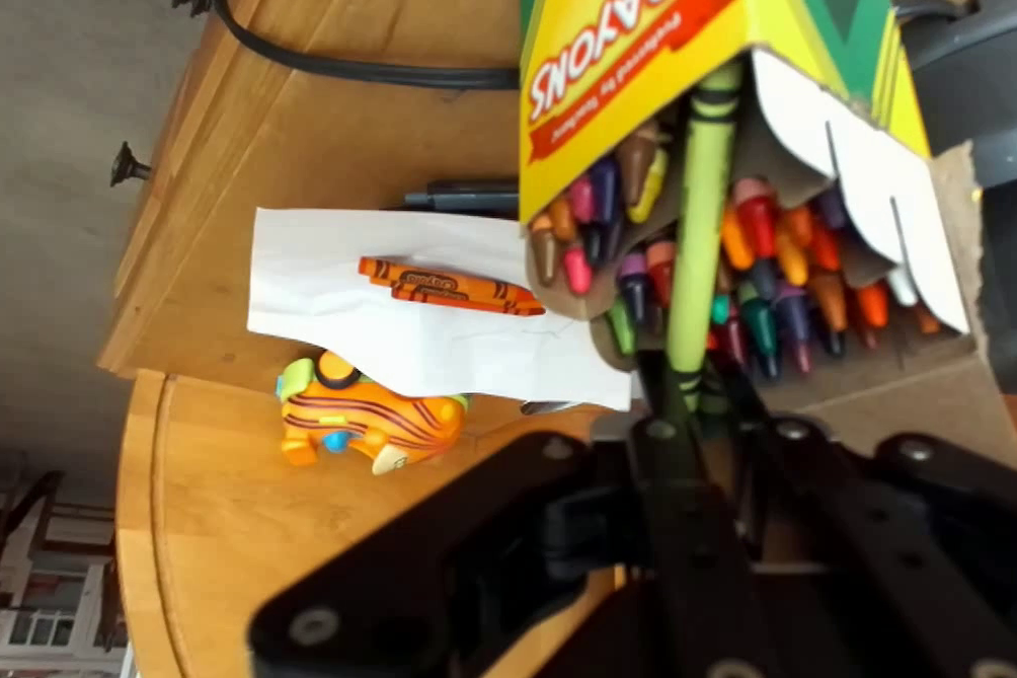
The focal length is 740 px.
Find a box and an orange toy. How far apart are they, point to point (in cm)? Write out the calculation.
Box: at (642, 18), depth ~ 13.7 cm
Orange toy: at (344, 413), depth ~ 46.5 cm
Difference across the image ~ 18.4 cm
Depth difference = 46.5 - 13.7 = 32.8 cm
Total distance = sqrt(difference across the image**2 + depth difference**2) = sqrt(18.4**2 + 32.8**2) = 37.6 cm
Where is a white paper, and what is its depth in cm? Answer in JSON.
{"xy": [435, 350], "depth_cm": 43.9}
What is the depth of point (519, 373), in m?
0.472
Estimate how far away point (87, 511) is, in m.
4.522
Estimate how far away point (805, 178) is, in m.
0.128
